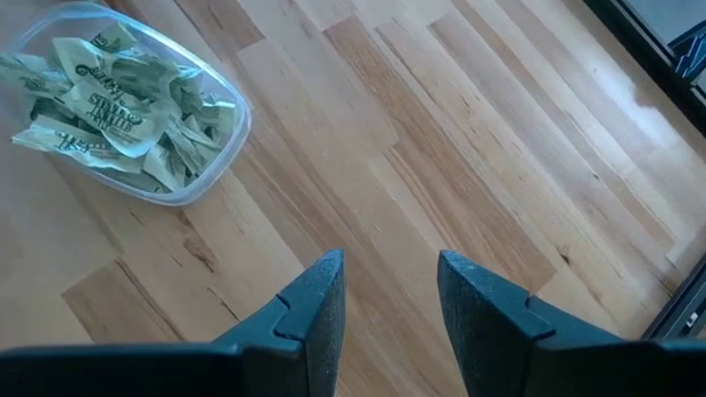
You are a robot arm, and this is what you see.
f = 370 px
Comparing the point at (313, 157) and the point at (614, 89), the more distant object is the point at (614, 89).
The point at (190, 319) lies at roughly 247 mm from the camera.
Out of the point at (211, 330) and the point at (303, 180), the one further from the camera is the point at (303, 180).
The actual distance between the point at (190, 319) and the point at (211, 330) is close to 15 mm.
